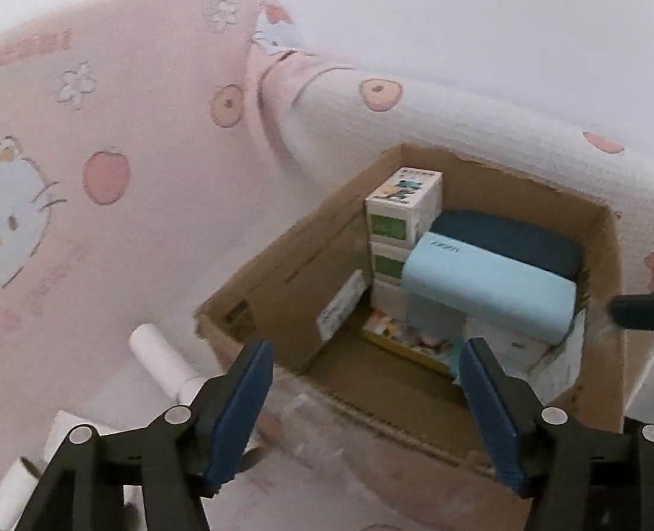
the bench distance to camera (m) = Not found
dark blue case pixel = <508, 238>
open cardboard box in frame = Yes
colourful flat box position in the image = <409, 341>
